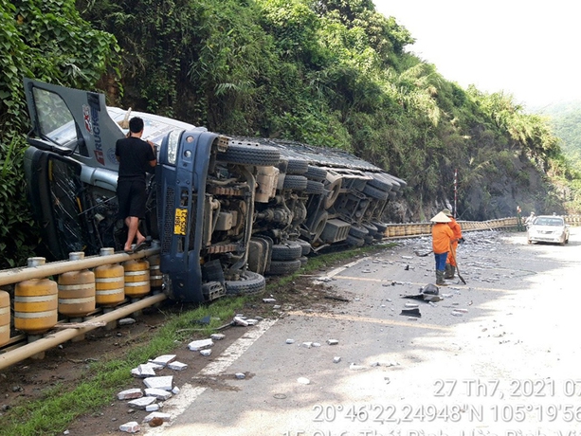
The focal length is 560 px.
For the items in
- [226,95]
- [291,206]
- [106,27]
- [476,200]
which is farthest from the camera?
[476,200]

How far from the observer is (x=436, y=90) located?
35432mm

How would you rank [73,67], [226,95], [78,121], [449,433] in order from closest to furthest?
1. [449,433]
2. [78,121]
3. [73,67]
4. [226,95]

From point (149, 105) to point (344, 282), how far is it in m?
7.67

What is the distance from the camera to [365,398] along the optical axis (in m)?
4.04

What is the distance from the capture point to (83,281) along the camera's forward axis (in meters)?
4.92

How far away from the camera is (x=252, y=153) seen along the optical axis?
7072mm

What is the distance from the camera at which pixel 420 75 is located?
118 ft

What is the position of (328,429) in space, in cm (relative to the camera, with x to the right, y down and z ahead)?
(24, 134, 351)

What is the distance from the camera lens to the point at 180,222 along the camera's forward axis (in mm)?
6073

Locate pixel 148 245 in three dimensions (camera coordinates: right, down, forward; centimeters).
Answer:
(-158, 31, 622)

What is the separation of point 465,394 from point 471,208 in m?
33.3

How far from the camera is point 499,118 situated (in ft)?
139

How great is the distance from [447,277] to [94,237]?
6.73m

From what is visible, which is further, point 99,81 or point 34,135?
point 99,81

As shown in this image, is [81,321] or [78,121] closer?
[81,321]

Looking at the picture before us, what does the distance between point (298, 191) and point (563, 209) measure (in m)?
42.5

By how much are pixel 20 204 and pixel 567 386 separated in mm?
6008

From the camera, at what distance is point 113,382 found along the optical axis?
13.8ft

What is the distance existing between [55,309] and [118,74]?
718 cm

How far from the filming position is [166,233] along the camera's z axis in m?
6.15

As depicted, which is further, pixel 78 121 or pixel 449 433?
pixel 78 121

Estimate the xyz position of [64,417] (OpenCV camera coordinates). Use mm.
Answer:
(-1423, 1259, 3540)
